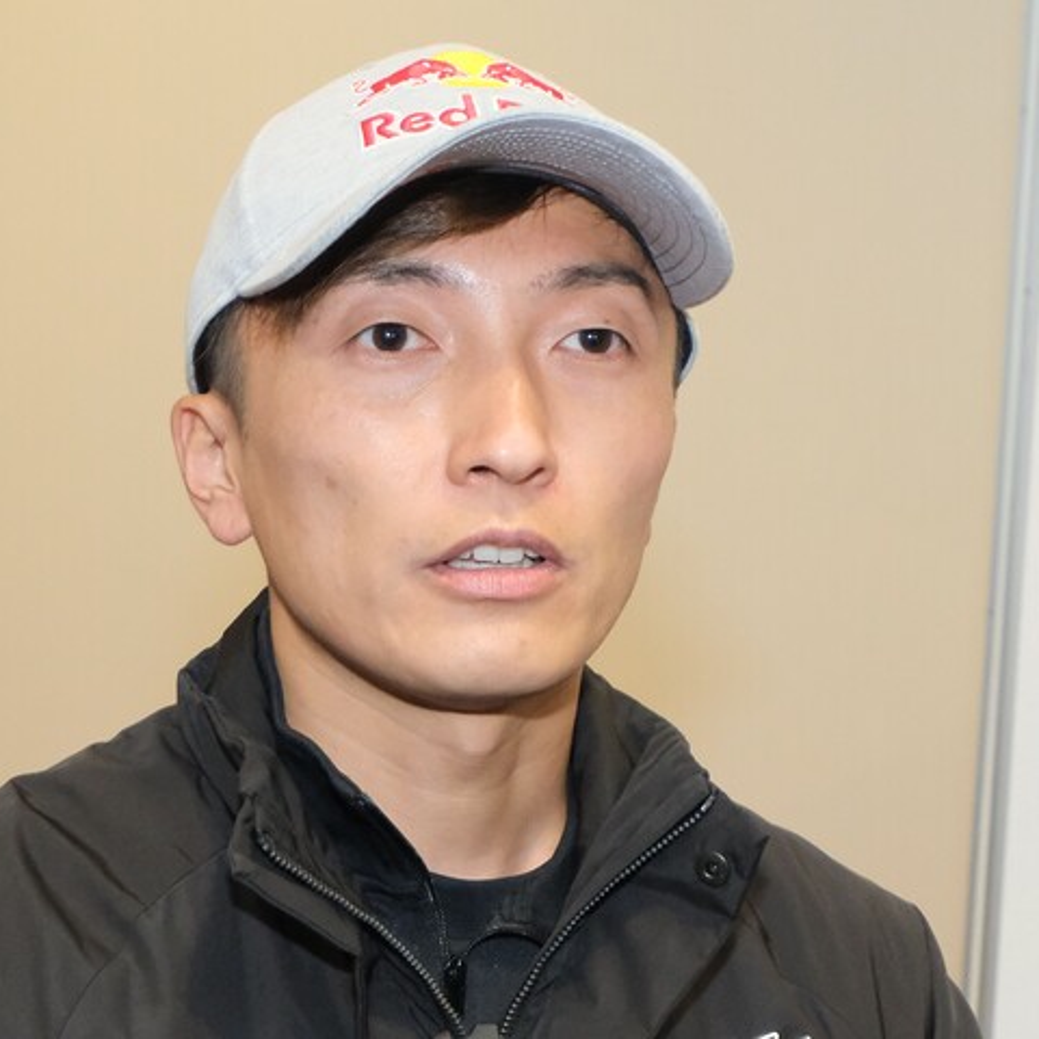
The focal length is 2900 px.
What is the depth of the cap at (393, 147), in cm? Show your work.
Edges: (194, 267), (733, 254)
Physical size: about 18.6 cm
Apparent size = sqrt((733 - 194)^2 + (267 - 254)^2) = 539 px
Depth = focal length * physical size / apparent size = 2900 * 18.6 / 539 = 100.1 cm
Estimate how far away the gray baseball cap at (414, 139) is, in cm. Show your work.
Edges: (193, 273), (736, 259)
Physical size: about 18.7 cm
Apparent size = sqrt((736 - 193)^2 + (273 - 259)^2) = 543 px
Depth = focal length * physical size / apparent size = 2900 * 18.7 / 543 = 99.9 cm
